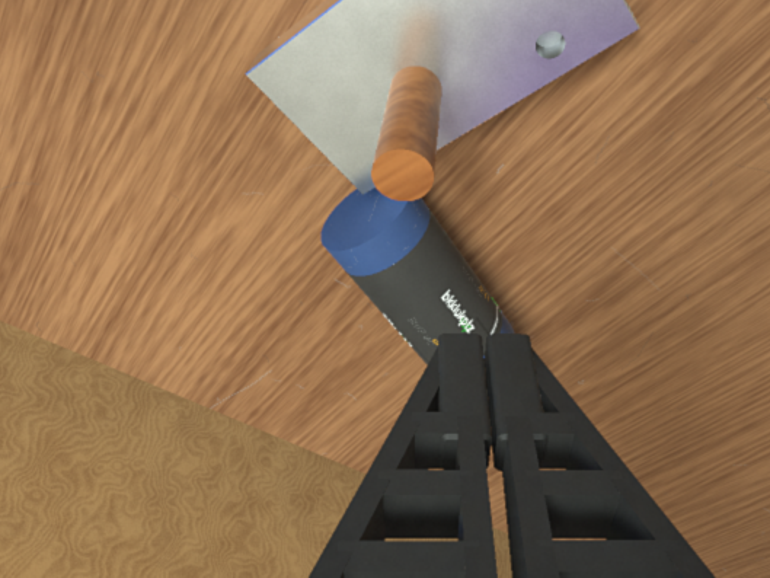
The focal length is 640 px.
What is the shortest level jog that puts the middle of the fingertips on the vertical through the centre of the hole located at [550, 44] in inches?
1.0 in.

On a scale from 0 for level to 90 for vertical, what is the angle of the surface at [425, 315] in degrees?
10°.

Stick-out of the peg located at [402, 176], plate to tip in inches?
2.1 in.

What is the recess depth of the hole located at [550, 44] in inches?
0.4 in.

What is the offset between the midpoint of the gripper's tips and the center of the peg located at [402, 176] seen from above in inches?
1.4 in.

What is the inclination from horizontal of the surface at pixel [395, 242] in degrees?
34°.

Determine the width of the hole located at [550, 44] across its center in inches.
0.4 in.

